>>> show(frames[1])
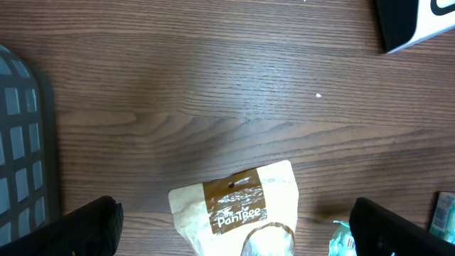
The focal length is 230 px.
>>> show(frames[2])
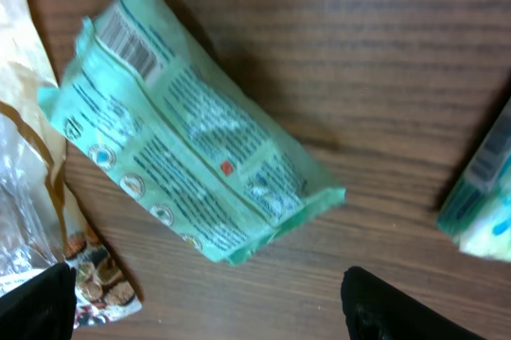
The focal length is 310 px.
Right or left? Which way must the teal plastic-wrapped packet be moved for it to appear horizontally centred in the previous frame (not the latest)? left
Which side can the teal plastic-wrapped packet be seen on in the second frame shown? left
